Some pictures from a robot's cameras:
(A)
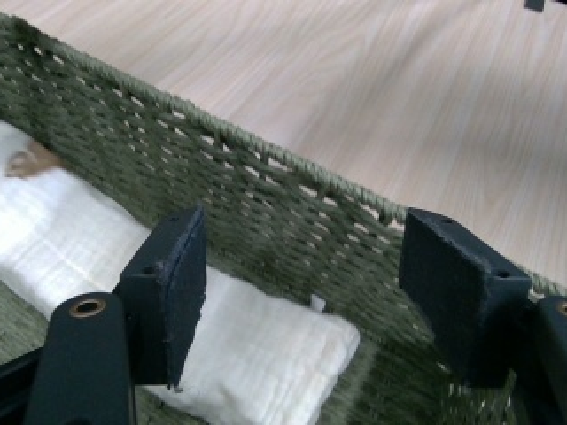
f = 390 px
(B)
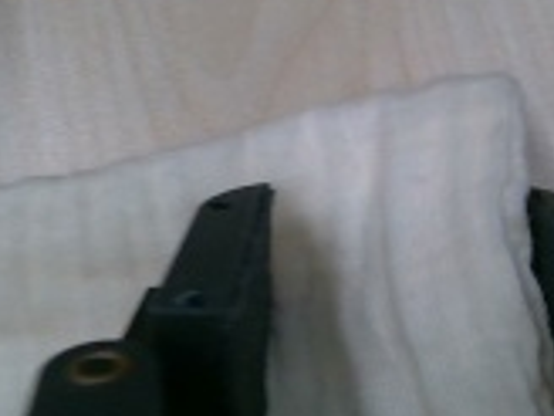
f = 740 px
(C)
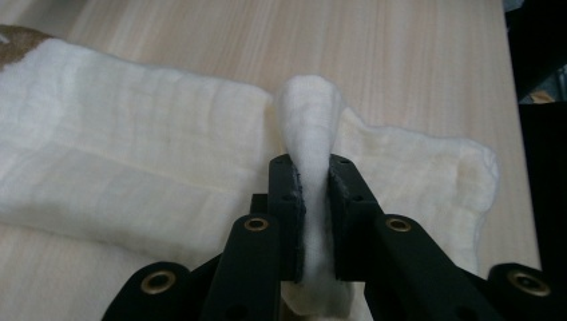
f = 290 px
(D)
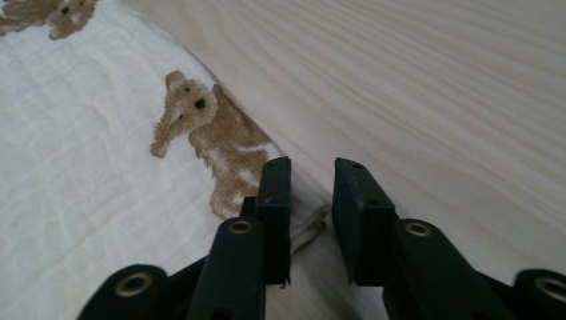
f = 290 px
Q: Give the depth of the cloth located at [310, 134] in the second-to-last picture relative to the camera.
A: 10.1cm
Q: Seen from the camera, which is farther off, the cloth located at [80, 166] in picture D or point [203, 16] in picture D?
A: point [203, 16] in picture D
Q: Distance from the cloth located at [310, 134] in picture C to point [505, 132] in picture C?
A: 11.3cm
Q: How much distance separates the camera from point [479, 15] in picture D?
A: 16.4cm
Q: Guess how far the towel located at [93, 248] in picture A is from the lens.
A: 22.9cm
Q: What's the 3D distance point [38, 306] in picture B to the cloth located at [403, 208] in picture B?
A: 5.0cm
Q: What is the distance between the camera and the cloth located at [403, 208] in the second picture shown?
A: 9.5cm
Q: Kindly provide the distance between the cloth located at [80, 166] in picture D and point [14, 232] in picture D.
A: 3.0cm
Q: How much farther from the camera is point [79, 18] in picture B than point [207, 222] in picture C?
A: 4.6cm
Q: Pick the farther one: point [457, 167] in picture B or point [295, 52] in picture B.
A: point [295, 52] in picture B
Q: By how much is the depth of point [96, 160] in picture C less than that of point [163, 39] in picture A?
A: 28.0cm
